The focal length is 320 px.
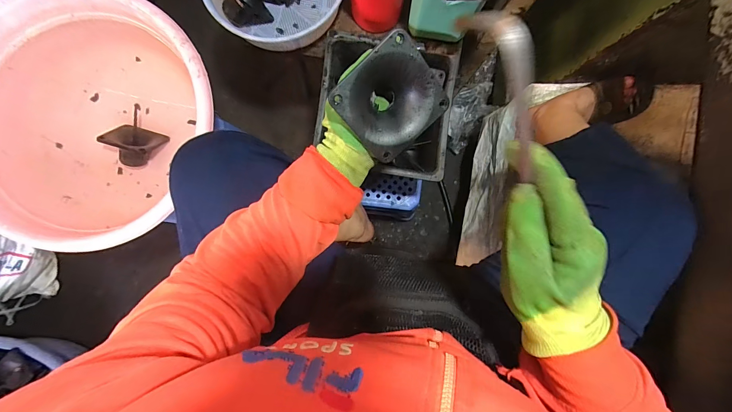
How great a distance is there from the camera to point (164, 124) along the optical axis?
0.61m

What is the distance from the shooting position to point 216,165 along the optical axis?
39.7 centimetres

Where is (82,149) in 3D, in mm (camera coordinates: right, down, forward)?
(-536, -107, 596)

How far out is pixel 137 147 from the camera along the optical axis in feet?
1.86

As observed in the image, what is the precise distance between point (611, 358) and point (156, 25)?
0.73 m

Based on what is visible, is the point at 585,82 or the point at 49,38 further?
the point at 585,82

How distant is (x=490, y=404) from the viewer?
193mm

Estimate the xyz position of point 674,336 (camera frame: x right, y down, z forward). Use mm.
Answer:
(377, 159, 386)

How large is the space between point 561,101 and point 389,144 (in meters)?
0.54

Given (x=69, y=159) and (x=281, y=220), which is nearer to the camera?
(x=281, y=220)

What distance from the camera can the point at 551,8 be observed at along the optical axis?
2.649 feet

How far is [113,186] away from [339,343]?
0.60 metres

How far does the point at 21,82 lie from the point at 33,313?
33.79 inches

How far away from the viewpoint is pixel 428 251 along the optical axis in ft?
3.59

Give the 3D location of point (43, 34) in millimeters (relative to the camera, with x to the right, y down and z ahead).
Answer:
(-566, -300, 555)

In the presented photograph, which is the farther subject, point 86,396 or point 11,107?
point 11,107

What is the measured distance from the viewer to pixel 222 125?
703 millimetres

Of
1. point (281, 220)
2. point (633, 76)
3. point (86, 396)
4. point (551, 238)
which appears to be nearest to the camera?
point (86, 396)

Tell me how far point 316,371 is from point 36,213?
62.8 cm

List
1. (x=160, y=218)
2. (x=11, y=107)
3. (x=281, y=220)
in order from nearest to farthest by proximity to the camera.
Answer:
(x=281, y=220) → (x=160, y=218) → (x=11, y=107)

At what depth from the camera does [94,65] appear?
1.954 ft

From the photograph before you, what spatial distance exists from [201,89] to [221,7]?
0.759 ft

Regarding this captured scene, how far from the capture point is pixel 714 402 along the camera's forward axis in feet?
1.12
